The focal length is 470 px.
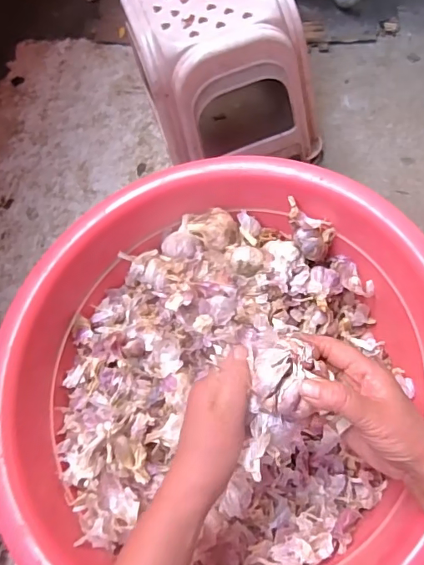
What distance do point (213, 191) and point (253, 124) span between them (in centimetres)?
61.7

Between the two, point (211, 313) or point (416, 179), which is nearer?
point (211, 313)

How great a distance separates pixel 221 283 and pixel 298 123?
491 mm

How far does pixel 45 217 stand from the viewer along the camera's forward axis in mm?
1105

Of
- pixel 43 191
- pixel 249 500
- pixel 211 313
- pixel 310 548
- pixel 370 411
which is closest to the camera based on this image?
pixel 370 411

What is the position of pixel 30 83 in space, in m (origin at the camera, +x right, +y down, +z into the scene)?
(-0.472, -0.529, 1.265)

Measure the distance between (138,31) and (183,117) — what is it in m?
0.15

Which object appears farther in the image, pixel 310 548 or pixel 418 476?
pixel 310 548

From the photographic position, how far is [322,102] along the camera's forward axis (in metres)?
1.09

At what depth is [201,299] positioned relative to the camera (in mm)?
552

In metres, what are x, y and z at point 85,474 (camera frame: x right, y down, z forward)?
(-0.128, 0.198, 0.518)

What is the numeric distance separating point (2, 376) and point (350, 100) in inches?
38.29

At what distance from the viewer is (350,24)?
44.98 inches

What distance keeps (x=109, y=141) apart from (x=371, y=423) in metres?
1.00

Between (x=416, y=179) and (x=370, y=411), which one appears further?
(x=416, y=179)

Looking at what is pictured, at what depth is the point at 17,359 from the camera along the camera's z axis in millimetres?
521

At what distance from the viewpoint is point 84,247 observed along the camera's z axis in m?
0.57

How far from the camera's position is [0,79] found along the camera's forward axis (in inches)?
51.07

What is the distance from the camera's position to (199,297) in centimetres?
55.2

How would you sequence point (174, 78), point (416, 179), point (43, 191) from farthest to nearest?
1. point (43, 191)
2. point (416, 179)
3. point (174, 78)

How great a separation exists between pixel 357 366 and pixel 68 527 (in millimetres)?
313

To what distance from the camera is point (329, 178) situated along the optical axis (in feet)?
1.77

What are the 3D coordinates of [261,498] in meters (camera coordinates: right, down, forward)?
(0.055, 0.225, 0.502)
